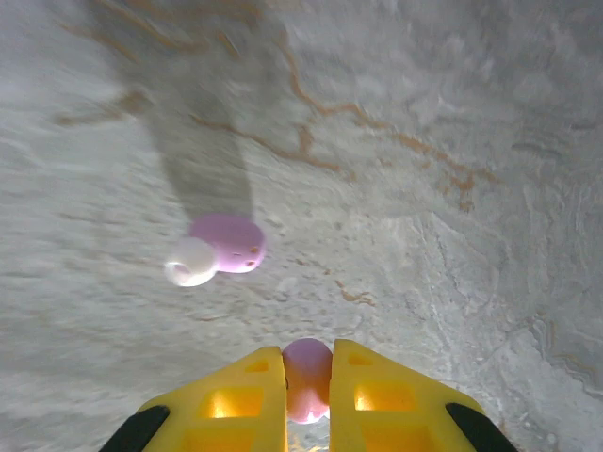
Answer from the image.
### How far does the spot at pixel <357, 421> sit from the spot at pixel <219, 248>? (Unit: meters)
0.053 m

### From the spot at pixel <394, 156>, how far is the spot at pixel <404, 153>? (Unit: meters)
0.003 m

### How much larger is the depth of the spot at pixel <404, 153> than that of the spot at pixel <357, 421>? (Unit: meters)
0.048 m

